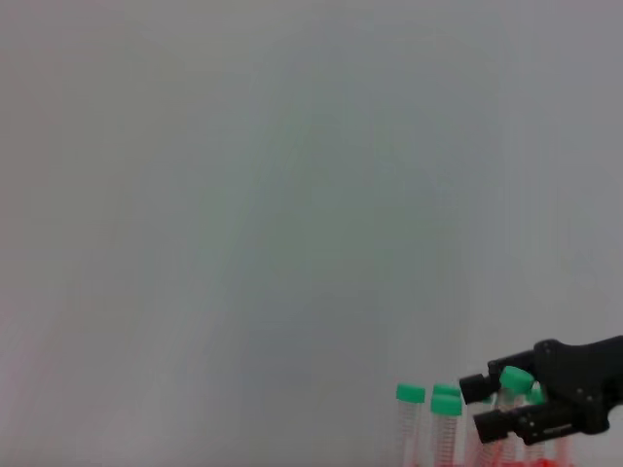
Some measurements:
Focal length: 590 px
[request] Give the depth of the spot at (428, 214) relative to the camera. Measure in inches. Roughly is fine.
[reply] About 24 in.
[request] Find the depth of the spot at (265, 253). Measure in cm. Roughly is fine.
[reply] About 58 cm.
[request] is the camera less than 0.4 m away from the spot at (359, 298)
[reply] No.
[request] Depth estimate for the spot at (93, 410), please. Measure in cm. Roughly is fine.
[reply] About 56 cm.
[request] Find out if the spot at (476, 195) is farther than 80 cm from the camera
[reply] No.
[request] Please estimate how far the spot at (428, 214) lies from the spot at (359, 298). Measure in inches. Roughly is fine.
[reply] About 4 in.
